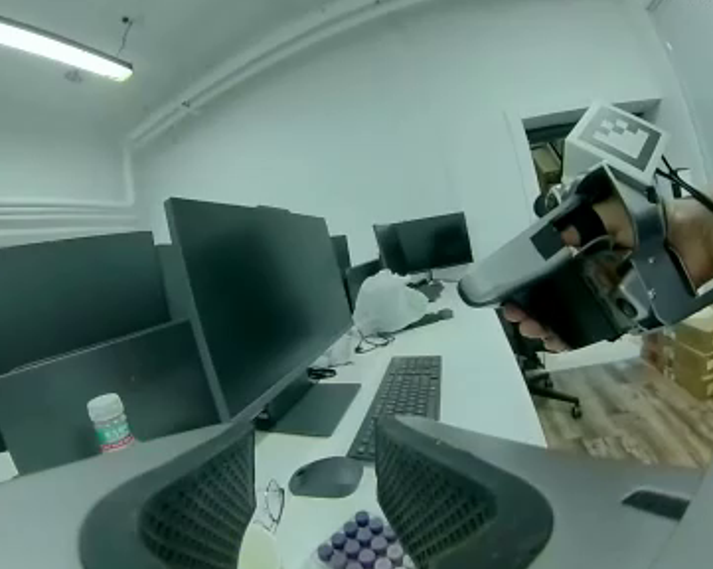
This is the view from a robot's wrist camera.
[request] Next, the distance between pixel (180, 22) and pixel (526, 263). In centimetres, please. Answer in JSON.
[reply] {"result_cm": 319.4}
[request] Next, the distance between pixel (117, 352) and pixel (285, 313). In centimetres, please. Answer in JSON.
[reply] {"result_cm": 28.7}
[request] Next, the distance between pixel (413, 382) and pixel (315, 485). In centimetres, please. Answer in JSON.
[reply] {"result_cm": 33.7}
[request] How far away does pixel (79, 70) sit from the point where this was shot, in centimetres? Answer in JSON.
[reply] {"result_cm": 143.9}
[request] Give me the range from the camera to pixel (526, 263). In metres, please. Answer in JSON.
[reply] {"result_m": 0.188}
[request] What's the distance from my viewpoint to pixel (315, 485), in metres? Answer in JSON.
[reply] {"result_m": 0.365}
